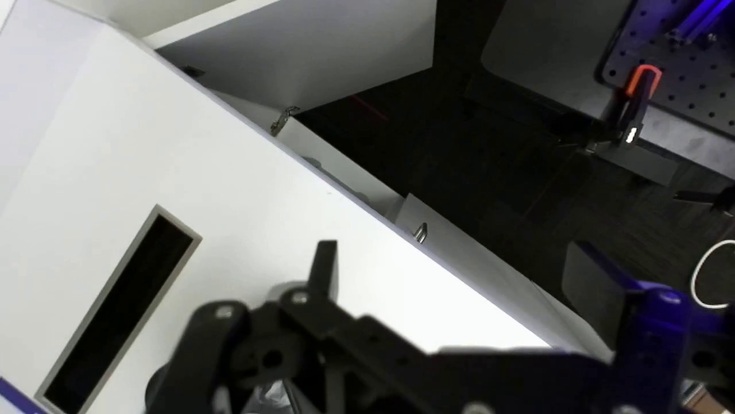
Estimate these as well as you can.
Find the depth of the surface at (405, 146). (Unit: centimetres)
About 132.9 centimetres.

I'd like to know the distance between the surface at (639, 110) and the surface at (366, 104). (Unit: centimetres)
Around 92.6 centimetres.

From the camera, how far is the surface at (193, 193) (centimetres)?
48.3 centimetres or so.

How far does the camera sit from the surface at (639, 110) (centimetres)?
Maybe 50.1 centimetres.

How far is the surface at (60, 37) from me, looking through this camera (centimetres)?
47.0 centimetres.

